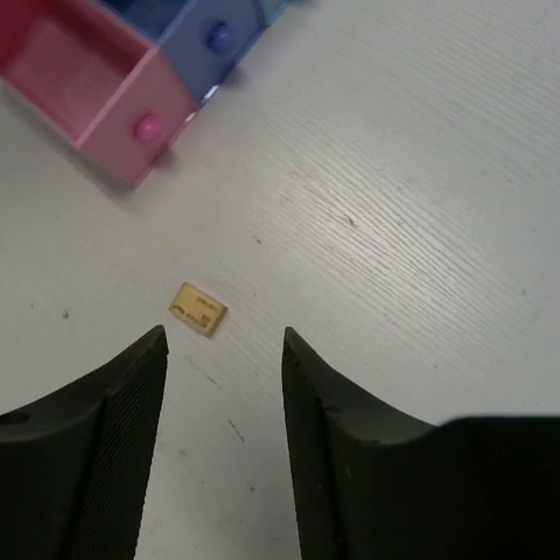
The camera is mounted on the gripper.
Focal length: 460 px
Tell me whether the round knob near [223, 37] or the tiny tan cube near [194, 306] is closer to the end effector's fingertips.
=> tiny tan cube
